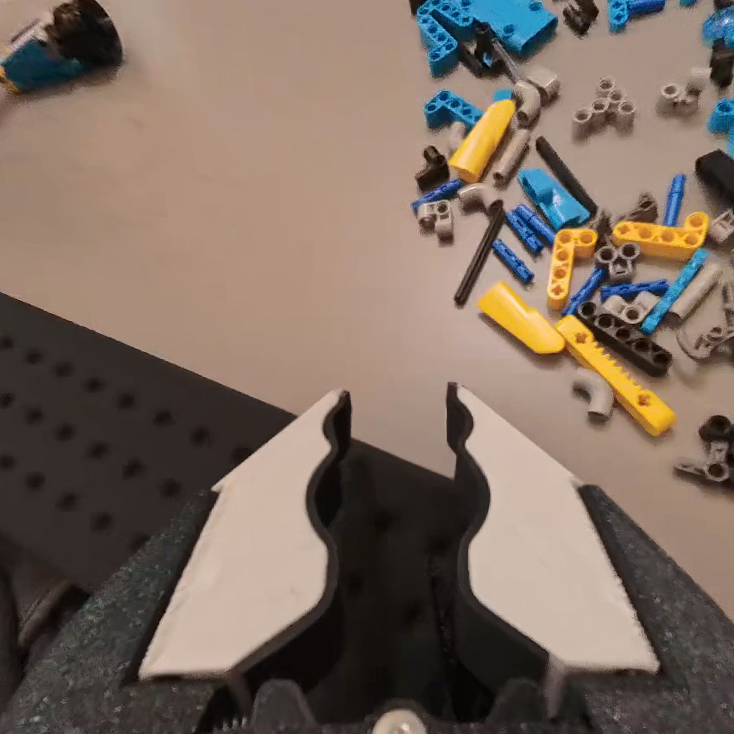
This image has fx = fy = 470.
Q1. how far is it the black perforated panel located at (x=28, y=413) to pixel (x=29, y=10)
Give it in inches. Number only.
A1. 13.8

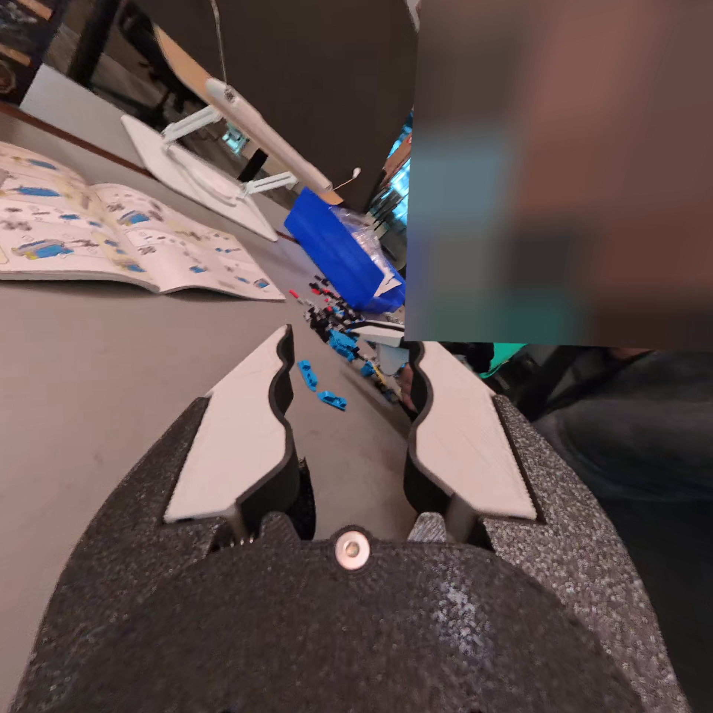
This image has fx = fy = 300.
Q2. how far is it the blue box located at (x=335, y=250) to the grey table located at (x=116, y=366)
Give it in inches. Number only.
A2. 20.0

